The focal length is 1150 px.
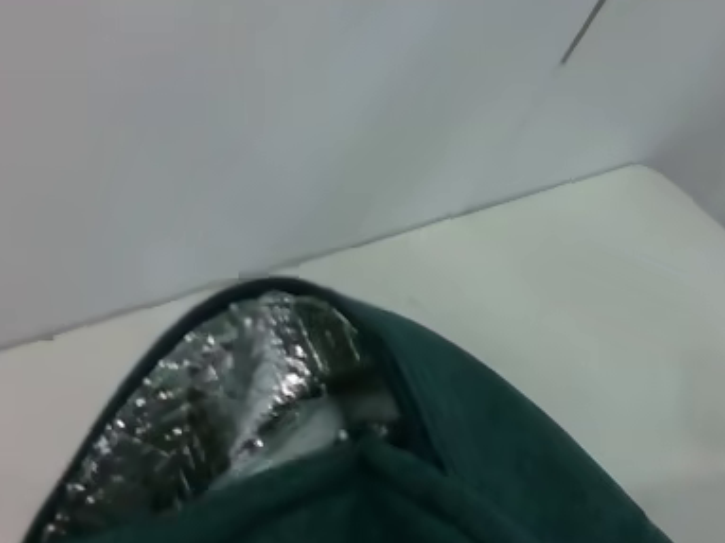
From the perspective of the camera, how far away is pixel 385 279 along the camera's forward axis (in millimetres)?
566

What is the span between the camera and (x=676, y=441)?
57.8cm

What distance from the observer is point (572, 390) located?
1.870 feet

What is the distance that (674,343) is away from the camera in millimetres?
652

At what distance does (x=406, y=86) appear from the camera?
488mm

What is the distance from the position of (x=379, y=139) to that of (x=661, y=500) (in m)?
0.216

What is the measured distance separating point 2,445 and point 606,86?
40.3cm

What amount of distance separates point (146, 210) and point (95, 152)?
0.155 feet

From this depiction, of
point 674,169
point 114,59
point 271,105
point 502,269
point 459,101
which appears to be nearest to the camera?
point 114,59

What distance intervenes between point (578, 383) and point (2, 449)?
294 millimetres

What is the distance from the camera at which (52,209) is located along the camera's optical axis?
15.07 inches

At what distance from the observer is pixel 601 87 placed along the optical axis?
0.654 m

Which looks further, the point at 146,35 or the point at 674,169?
the point at 674,169

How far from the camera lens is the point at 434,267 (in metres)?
0.593

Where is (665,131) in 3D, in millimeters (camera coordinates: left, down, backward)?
(-212, -98, -807)

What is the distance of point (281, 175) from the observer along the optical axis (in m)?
0.470

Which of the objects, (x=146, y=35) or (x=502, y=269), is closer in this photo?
(x=146, y=35)

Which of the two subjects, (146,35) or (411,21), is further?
(411,21)

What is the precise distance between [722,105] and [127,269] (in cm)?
56.5

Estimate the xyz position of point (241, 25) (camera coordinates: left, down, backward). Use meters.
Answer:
(0.038, -0.079, -0.381)

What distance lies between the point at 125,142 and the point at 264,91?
59mm

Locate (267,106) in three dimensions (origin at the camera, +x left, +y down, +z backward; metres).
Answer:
(0.034, -0.059, -0.426)

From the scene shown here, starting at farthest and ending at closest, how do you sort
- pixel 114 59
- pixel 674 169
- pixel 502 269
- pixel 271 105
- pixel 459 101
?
pixel 674 169, pixel 502 269, pixel 459 101, pixel 271 105, pixel 114 59
